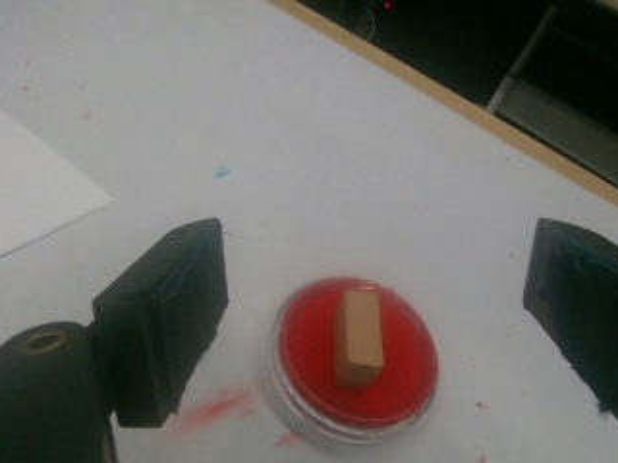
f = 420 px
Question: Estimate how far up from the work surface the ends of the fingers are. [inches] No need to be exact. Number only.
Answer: 4

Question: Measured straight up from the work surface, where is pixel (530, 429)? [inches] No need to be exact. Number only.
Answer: 0

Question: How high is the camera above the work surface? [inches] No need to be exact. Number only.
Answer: 7

